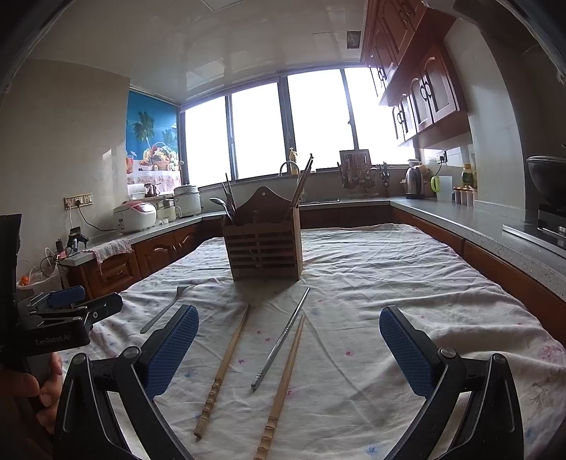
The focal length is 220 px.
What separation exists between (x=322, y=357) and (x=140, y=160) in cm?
231.1

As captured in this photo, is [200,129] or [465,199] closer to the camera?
[465,199]

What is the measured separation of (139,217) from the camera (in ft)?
4.115

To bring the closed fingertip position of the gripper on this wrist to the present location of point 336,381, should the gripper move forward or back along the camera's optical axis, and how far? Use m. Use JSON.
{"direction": "forward", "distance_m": 0.040}

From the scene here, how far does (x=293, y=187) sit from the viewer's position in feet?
6.589

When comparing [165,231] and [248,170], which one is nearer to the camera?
[165,231]

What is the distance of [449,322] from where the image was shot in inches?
8.13

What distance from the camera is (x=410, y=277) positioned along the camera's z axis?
35.1 centimetres

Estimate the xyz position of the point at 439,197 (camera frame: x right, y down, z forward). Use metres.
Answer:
(0.943, -0.282, 1.099)

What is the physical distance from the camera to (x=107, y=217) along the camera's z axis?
123.6 cm

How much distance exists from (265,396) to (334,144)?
2.209 m

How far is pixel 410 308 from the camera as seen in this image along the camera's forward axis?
0.861ft

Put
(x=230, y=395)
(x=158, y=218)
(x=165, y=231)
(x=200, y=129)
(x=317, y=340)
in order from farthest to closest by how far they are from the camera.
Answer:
(x=200, y=129) > (x=158, y=218) > (x=165, y=231) > (x=317, y=340) > (x=230, y=395)

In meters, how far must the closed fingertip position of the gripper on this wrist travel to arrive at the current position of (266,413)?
0.109

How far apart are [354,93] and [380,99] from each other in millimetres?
445

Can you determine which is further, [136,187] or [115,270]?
[136,187]

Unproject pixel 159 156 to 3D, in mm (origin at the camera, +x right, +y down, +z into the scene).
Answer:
(-1410, -945, 1961)

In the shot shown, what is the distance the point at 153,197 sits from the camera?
5.538 feet

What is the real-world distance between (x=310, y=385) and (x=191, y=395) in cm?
11.6

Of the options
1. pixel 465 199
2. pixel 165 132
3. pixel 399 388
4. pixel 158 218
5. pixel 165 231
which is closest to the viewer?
pixel 399 388

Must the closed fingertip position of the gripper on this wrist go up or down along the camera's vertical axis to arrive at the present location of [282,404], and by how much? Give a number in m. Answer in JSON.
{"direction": "down", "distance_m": 0.103}

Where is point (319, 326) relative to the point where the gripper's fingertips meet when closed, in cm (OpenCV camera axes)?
(3.9, 7.1, 13.5)

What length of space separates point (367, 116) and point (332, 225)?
133.6 centimetres

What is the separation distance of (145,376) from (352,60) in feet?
8.701

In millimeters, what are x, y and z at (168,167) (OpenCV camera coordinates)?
(-1362, -864, 2127)

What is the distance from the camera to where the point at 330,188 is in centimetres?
192.0

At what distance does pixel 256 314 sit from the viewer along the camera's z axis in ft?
1.012
